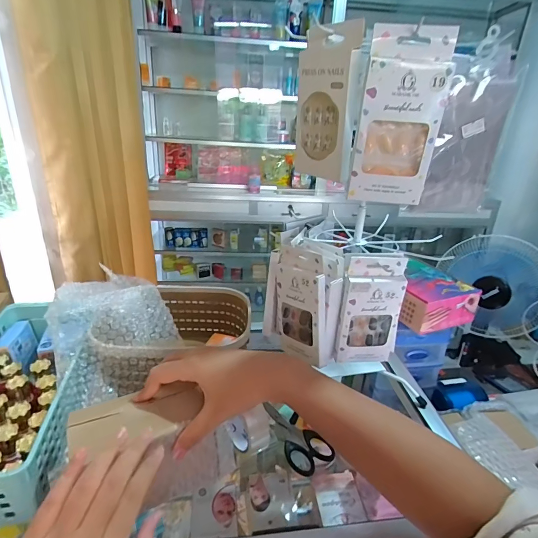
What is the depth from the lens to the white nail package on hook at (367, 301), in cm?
43.4
